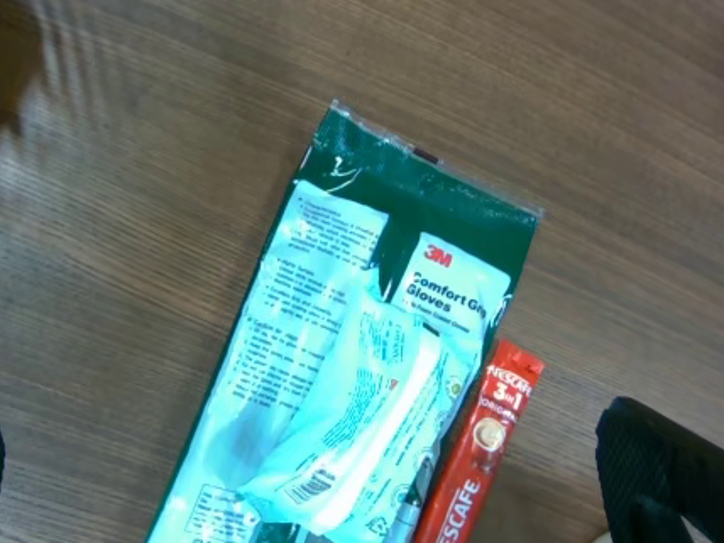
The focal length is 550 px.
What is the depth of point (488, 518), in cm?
30.0
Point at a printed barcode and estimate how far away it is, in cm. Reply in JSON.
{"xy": [320, 482], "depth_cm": 24.0}
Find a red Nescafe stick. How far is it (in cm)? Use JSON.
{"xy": [452, 508], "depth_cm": 28.4}
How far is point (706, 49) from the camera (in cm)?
37.3
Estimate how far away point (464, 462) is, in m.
0.289
